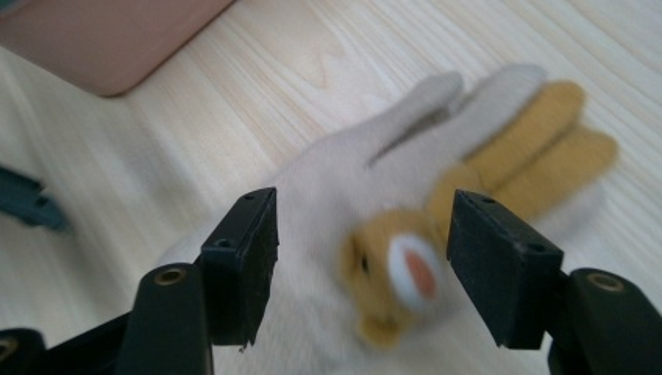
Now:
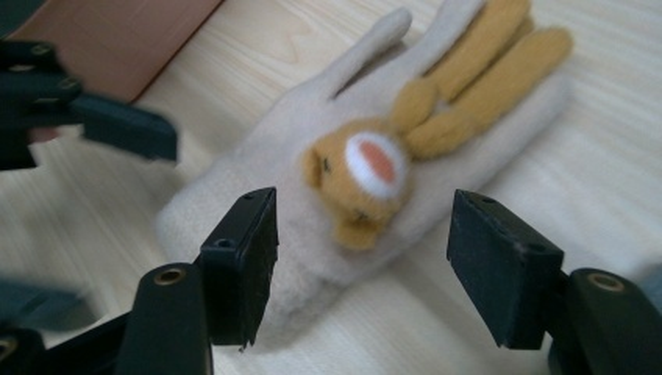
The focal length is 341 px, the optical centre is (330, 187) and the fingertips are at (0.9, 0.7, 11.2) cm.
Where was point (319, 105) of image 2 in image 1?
[354, 171]
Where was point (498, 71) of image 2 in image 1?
[540, 169]
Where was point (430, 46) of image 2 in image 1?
[477, 125]
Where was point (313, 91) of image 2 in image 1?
[349, 152]
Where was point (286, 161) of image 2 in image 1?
[315, 234]
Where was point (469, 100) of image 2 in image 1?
[507, 193]
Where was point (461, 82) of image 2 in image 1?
[503, 174]
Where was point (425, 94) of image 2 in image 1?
[466, 183]
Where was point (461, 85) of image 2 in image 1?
[502, 177]
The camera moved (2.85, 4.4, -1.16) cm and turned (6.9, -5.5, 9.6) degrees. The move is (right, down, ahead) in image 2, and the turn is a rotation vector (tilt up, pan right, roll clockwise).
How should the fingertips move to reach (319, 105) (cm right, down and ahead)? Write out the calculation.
Match in image 1: (354, 171)
Lens distortion: small
Corrected for the turn = (354, 171) rotated by (-6.9, 5.5, -9.6) degrees = (388, 205)
Shift in y = 205 - 105 = 100 px
Pixels from centre = 205 - 187 = 18 px
Depth = (focal length * move down - pixels from centre * move ahead) / shift = (341 * 4.4 - 18 * (-1.16)) / 100 = (1500.4 - (-20.88)) / 100 = 1521.28 / 100 = 15.2 cm
Right of the camera = (x - centre x) * depth / focal length = (319 - 330) * 15.2 / 341 = -0.5 cm
Down from the camera = (y - centre y) * depth / focal length = (105 - 187) * 15.2 / 341 = -3.7 cm
From the fingertips = (right, down, depth) - fingertips = (-0.5, -3.7, 15.2) - (0.9, 0.7, 11.2) = (-1.4, -4.4, 4.0) cm
Between the fingers? no
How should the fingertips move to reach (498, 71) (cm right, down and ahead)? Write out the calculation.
Match in image 1: (540, 169)
Lens distortion: small
Corrected for the turn = (540, 169) rotated by (-6.9, 5.5, -9.6) degrees = (584, 170)
Shift in y = 170 - 71 = 99 px
Pixels from centre = 170 - 187 = -17 px
Depth = (focal length * move down - pixels from centre * move ahead) / shift = (341 * 4.4 - (-17) * (-1.16)) / 99 = (1500.4 - 19.72) / 99 = 1480.68 / 99 = 15.0 cm
Right of the camera = (x - centre x) * depth / focal length = (498 - 330) * 15.0 / 341 = 7.4 cm
Down from the camera = (y - centre y) * depth / focal length = (71 - 187) * 15.0 / 341 = -5.1 cm
From the fingertips = (right, down, depth) - fingertips = (7.4, -5.1, 15.0) - (0.9, 0.7, 11.2) = (6.5, -5.8, 3.8) cm
Between the fingers? no
